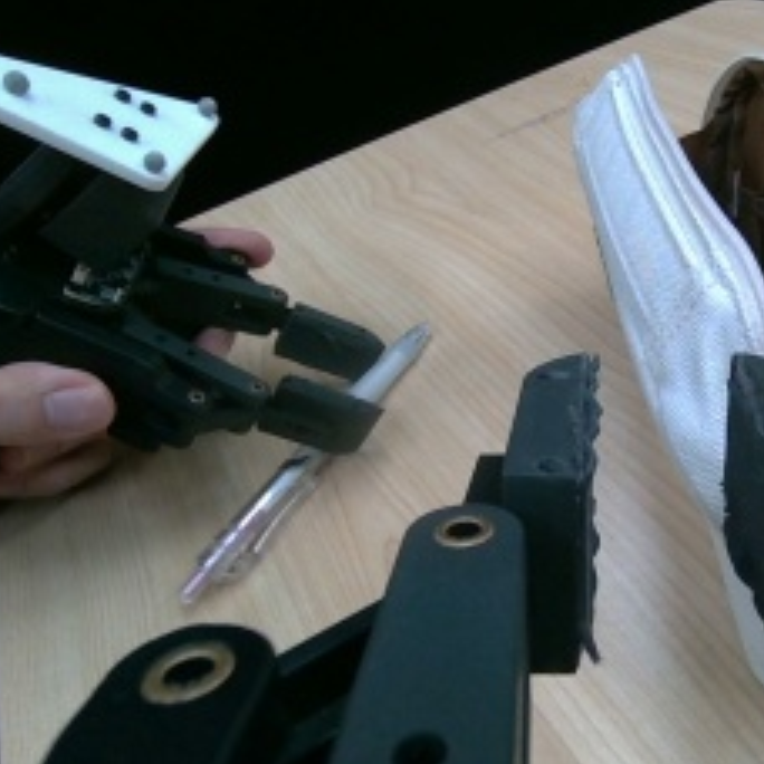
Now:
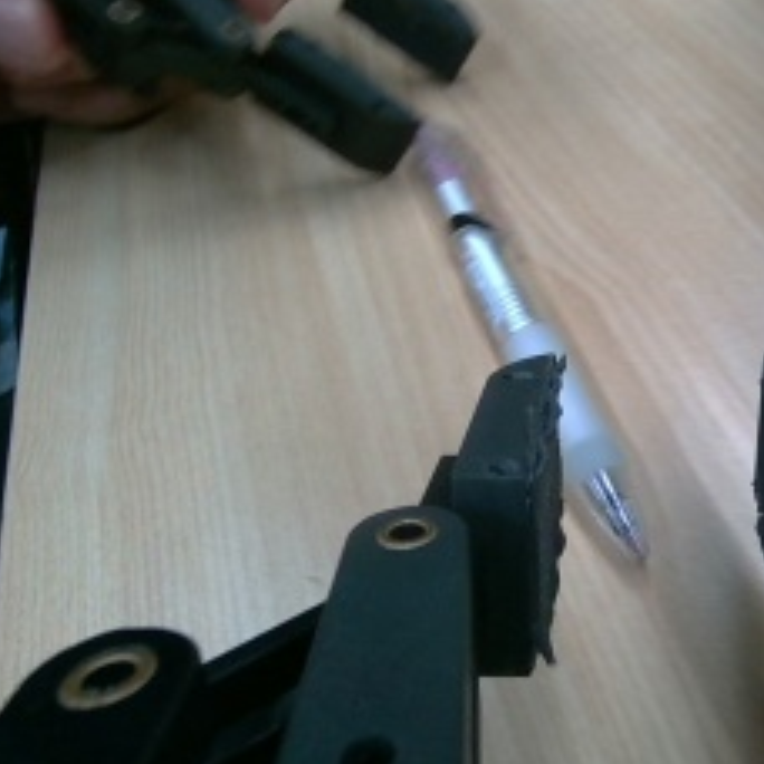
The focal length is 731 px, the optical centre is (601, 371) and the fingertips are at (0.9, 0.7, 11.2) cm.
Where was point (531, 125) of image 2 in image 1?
[391, 433]
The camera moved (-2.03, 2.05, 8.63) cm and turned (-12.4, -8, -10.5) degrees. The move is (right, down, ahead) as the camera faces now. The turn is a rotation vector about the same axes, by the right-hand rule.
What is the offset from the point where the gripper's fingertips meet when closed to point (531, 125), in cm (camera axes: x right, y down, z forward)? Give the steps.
In image 1: (391, 433)
Lens distortion: small
Without the rotation = (391, 433) rotated by (12.4, 8, 10.5) degrees = (503, 246)
Shift in y = 246 - 125 = 121 px
Pixels from centre = 246 - 371 = -125 px
Depth = (focal length * move down - pixels from centre * move ahead) / shift = (731 * 2.05 - (-125) * 8.63) / 121 = (1498.55 - (-1078.75)) / 121 = 2577.3 / 121 = 21.3 cm
Right of the camera = (x - centre x) * depth / focal length = (531 - 601) * 21.3 / 731 = -2.0 cm
Down from the camera = (y - centre y) * depth / focal length = (125 - 371) * 21.3 / 731 = -7.2 cm
Offset = (right, down, depth) - fingertips = (-2.0, -7.2, 21.3) - (0.9, 0.7, 11.2) = (-2.9, -7.9, 10.1) cm
Between the fingers? no
